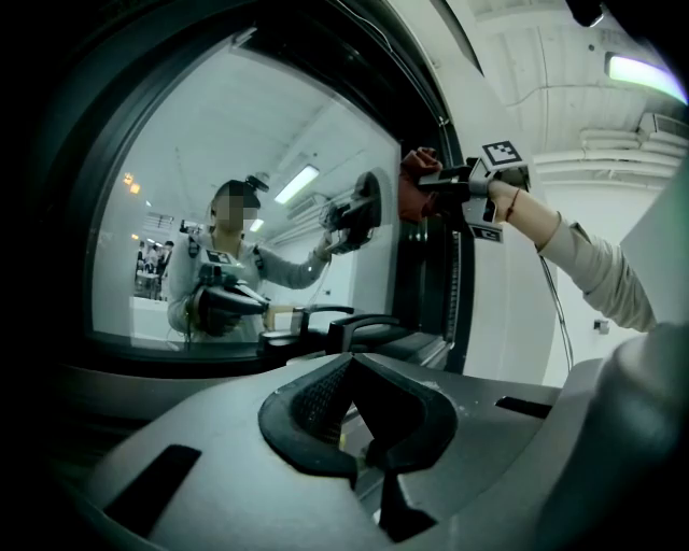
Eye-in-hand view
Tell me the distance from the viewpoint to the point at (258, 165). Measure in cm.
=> 192.7 centimeters
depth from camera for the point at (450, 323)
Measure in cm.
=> 36.1 centimeters
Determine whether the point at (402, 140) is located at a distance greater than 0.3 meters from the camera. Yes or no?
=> yes
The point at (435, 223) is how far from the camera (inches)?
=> 16.3 inches
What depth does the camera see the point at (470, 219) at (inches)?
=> 7.7 inches
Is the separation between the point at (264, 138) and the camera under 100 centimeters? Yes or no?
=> no
